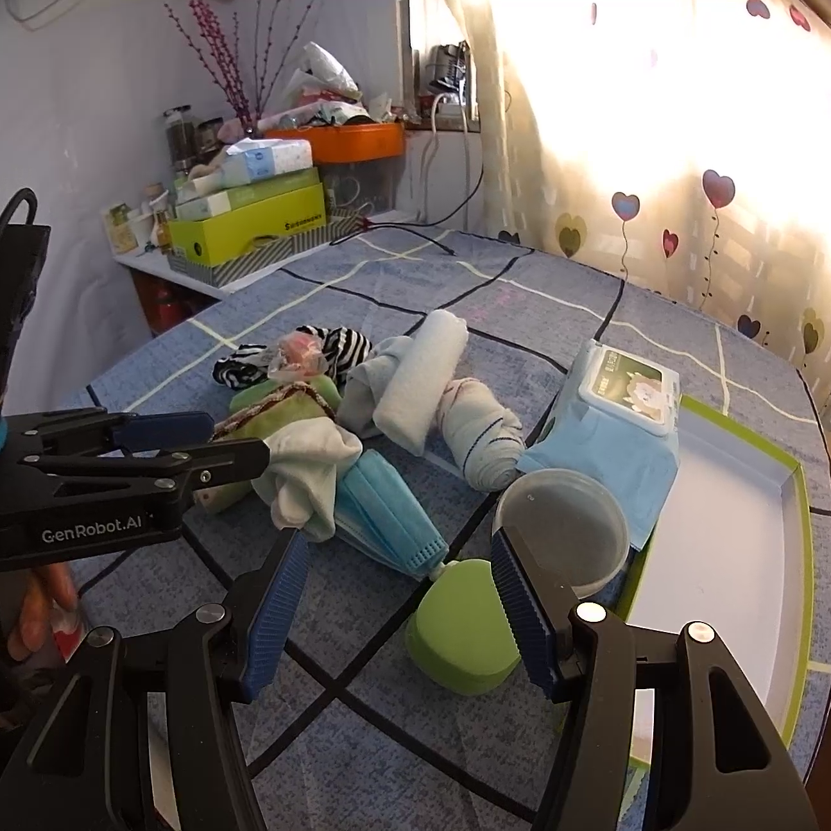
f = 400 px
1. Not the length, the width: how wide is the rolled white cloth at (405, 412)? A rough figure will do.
About 35 mm.
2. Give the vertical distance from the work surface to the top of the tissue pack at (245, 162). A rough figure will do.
Its top is 192 mm up.
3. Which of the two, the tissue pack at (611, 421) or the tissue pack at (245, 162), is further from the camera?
The tissue pack at (245, 162) is further.
